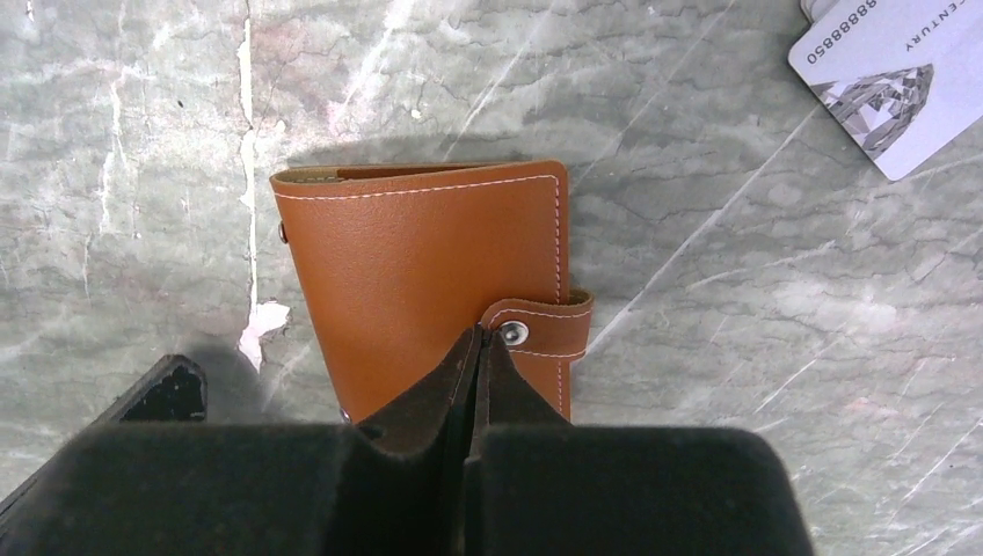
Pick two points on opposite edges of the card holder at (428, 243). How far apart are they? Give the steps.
Real size: about 8.0 cm
Edges: (305, 297), (575, 288)
Size in the image = sqrt((575 - 305)^2 + (297 - 288)^2) = 270 px
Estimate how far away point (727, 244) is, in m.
0.157
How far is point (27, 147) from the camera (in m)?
0.135
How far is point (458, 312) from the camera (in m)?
0.147
